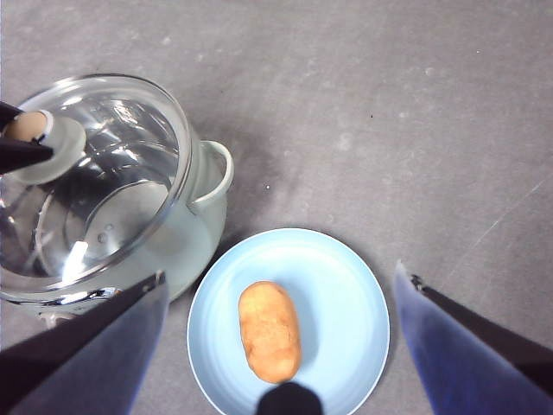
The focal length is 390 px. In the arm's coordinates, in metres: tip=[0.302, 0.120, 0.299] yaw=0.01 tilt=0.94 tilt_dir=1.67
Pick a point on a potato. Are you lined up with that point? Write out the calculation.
Potato: pixel (271, 367)
Going straight down, the gripper lands at: (317, 392)
Error right in the image ≈ -0.038 m
Error up in the image ≈ 0.015 m
Image right, in the arm's axes = (cos(yaw), sin(yaw)) = (cos(0.01), sin(0.01)) = (1.000, 0.010)
Image up, in the arm's axes = (-sin(yaw), cos(yaw)) = (-0.010, 1.000)
Move = error right * image right + error up * image up = -0.038 * (1.000, 0.010) + 0.015 * (-0.010, 1.000) = (-0.038, 0.015) m
Target = tip + move = (0.302, 0.120) + (-0.038, 0.015) = (0.264, 0.135) m
Distance to move = sqrt((-0.038)^2 + 0.015^2) = 0.041 m
Lined up (within 0.02 m)? 0.041 >= 0.02, so no
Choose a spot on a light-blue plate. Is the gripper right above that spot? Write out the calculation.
Light-blue plate: pixel (334, 291)
Going straight down, the gripper lands at: (317, 392)
Error right in the image ≈ 0.024 m
Error up in the image ≈ 0.096 m
Image right, in the arm's axes = (cos(yaw), sin(yaw)) = (cos(0.01), sin(0.01)) = (1.000, 0.010)
Image up, in the arm's axes = (-sin(yaw), cos(yaw)) = (-0.010, 1.000)
Move = error right * image right + error up * image up = 0.024 * (1.000, 0.010) + 0.096 * (-0.010, 1.000) = (0.023, 0.096) m
Target = tip + move = (0.302, 0.120) + (0.023, 0.096) = (0.325, 0.216) m
Distance to move = sqrt(0.023^2 + 0.096^2) = 0.099 m
Lined up (within 0.02 m)? 0.099 >= 0.02, so no
